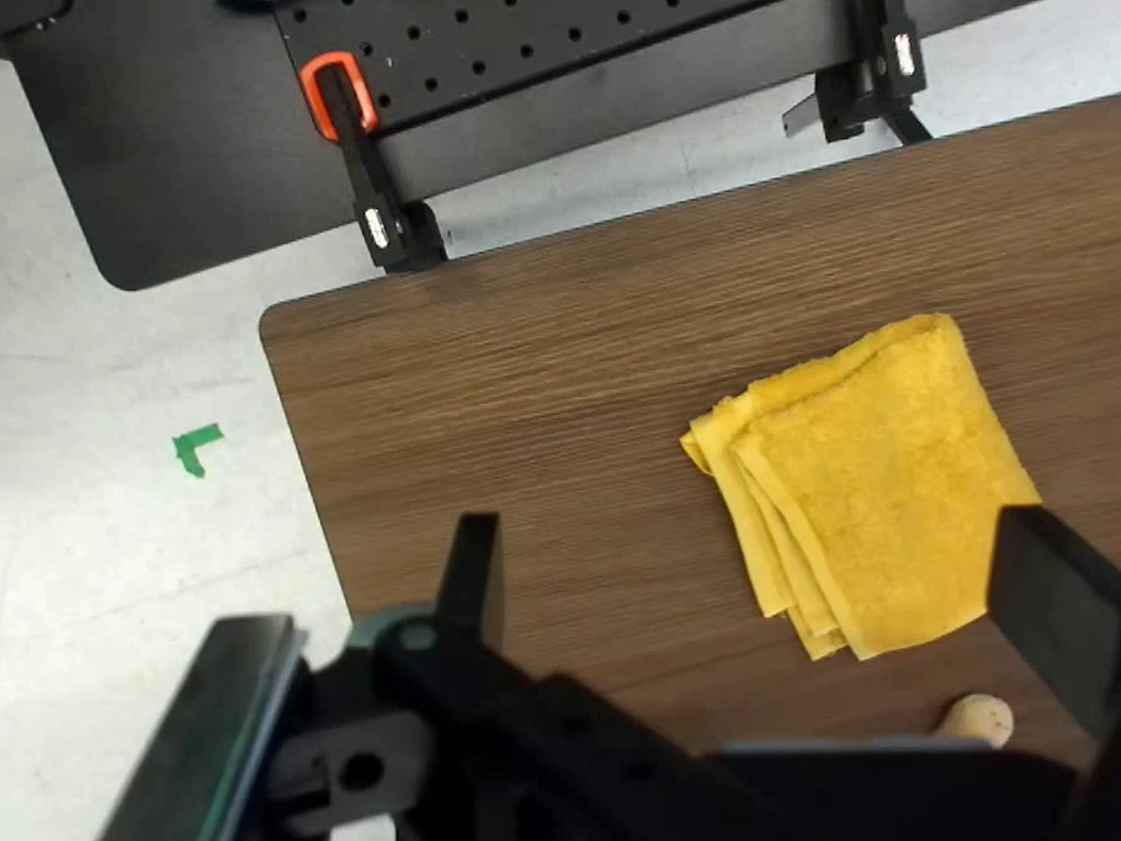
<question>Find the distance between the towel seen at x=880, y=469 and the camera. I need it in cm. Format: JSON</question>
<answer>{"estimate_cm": 55.7}</answer>
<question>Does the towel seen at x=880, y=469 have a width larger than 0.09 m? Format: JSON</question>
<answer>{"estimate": true}</answer>
